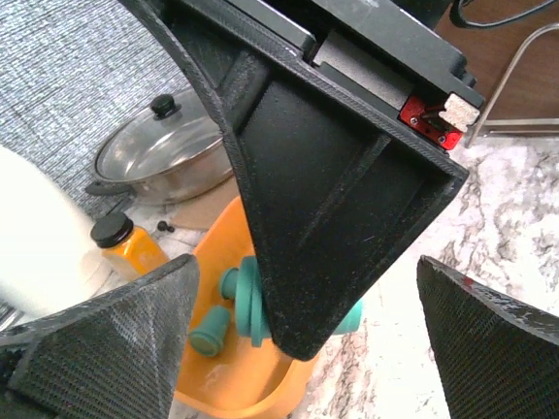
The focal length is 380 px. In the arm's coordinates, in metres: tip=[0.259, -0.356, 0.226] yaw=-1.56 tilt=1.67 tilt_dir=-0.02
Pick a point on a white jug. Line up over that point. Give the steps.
White jug: at (29, 236)
Where the gripper would land: (294, 263)
Gap right in the image ≈ -0.339 m
Gap up in the image ≈ 0.188 m
Image right, in the arm's axes = (cos(yaw), sin(yaw)) = (cos(-1.56), sin(-1.56)) = (0.011, -1.000)
Image up, in the arm's axes = (-sin(yaw), cos(yaw)) = (1.000, 0.011)
Move = gap right * image right + gap up * image up = -0.339 * (0.011, -1.000) + 0.188 * (1.000, 0.011) = (0.184, 0.341) m
Goal = tip + move = (0.259, -0.356) + (0.184, 0.341) = (0.443, -0.015) m
Distance to move = sqrt(0.184^2 + 0.341^2) = 0.387 m
Lined up before moving (within 0.02 m)? 0.387 >= 0.02, so no
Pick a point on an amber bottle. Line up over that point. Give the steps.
Amber bottle: at (126, 250)
Where the gripper would land: (294, 263)
Gap right in the image ≈ -0.233 m
Gap up in the image ≈ 0.172 m
Image right, in the arm's axes = (cos(yaw), sin(yaw)) = (cos(-1.56), sin(-1.56)) = (0.011, -1.000)
Image up, in the arm's axes = (-sin(yaw), cos(yaw)) = (1.000, 0.011)
Move = gap right * image right + gap up * image up = -0.233 * (0.011, -1.000) + 0.172 * (1.000, 0.011) = (0.169, 0.235) m
Goal = tip + move = (0.259, -0.356) + (0.169, 0.235) = (0.428, -0.121) m
Distance to move = sqrt(0.169^2 + 0.235^2) = 0.289 m
Lined up before moving (within 0.02 m)? 0.289 >= 0.02, so no
